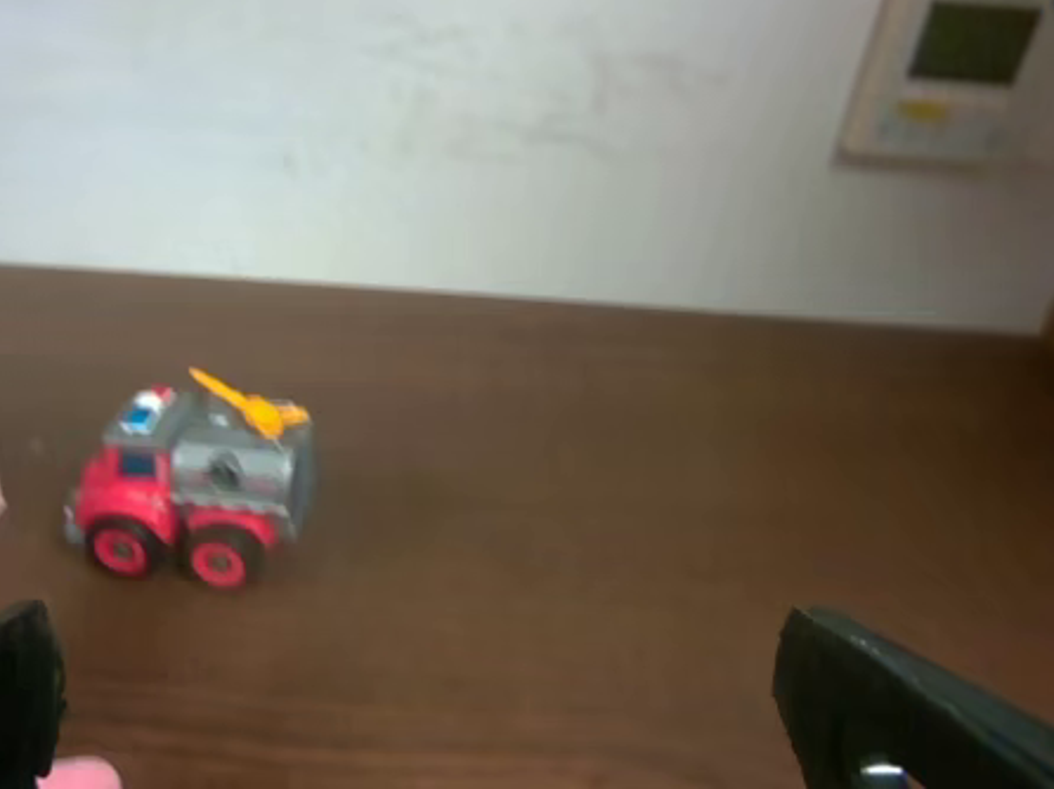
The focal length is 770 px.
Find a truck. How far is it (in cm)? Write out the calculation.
Location: (194, 483)
Edges: (99, 452), (301, 523)
Span in pixels = √((301 − 99)² + (523 − 452)²) = 214 px
True span ≈ 8.8 cm
Distance = focal length × true span / span in pixels = 770 × 8.8 / 214 = 31.7 cm
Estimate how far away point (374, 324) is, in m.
0.575
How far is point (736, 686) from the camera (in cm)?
30.4
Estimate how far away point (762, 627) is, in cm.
33.4
